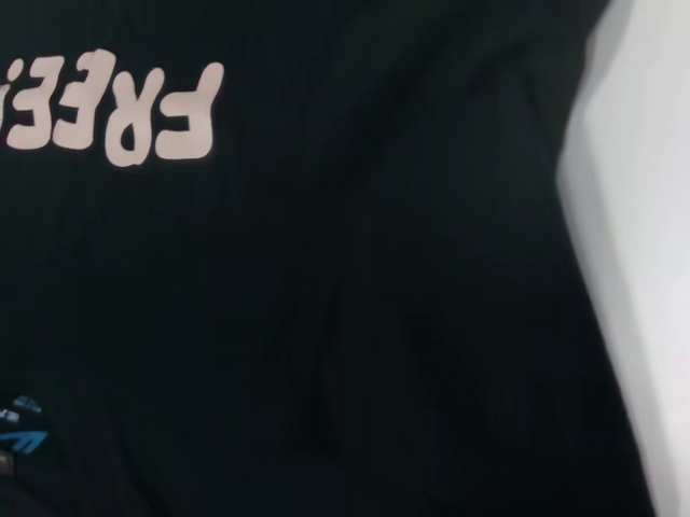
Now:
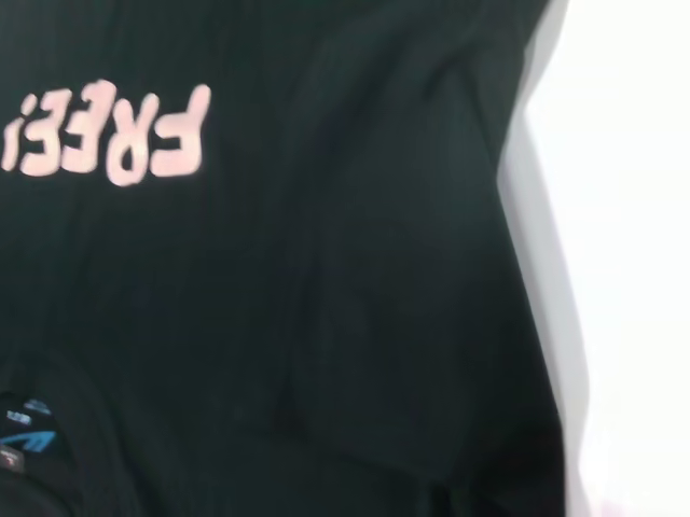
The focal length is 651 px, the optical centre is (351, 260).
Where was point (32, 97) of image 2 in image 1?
[21, 63]
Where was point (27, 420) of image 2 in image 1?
[15, 418]
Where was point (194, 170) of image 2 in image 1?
[204, 155]
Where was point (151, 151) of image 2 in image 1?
[155, 131]
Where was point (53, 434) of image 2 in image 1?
[45, 435]
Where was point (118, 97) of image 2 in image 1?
[118, 69]
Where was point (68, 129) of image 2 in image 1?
[61, 101]
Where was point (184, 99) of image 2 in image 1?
[195, 78]
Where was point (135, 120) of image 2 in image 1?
[137, 95]
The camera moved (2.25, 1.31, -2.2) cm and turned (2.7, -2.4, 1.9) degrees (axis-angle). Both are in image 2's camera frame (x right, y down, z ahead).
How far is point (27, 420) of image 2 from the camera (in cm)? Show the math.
In image 1: (15, 418)
Lens distortion: small
Without the rotation = (15, 418) rotated by (-2.7, 2.4, -1.9) degrees = (51, 458)
Disparity in y = 458 - 420 = 38 px
Pixels from centre = 458 - 260 = 198 px
Depth = (focal length · move down - pixels from centre · move ahead) / disparity = (651 · 1.31 - 198 · (-2.2)) / 38 = (852.81 - (-435.6)) / 38 = 1288.41 / 38 = 33.9 cm
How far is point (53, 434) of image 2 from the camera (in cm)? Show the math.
In image 1: (45, 435)
Lens distortion: small
Without the rotation = (45, 435) rotated by (-2.7, 2.4, -1.9) degrees = (80, 474)
Disparity in y = 474 - 434 = 40 px
Pixels from centre = 474 - 260 = 214 px
Depth = (focal length · move down - pixels from centre · move ahead) / disparity = (651 · 1.31 - 214 · (-2.2)) / 40 = (852.81 - (-470.8)) / 40 = 1323.61 / 40 = 33.1 cm
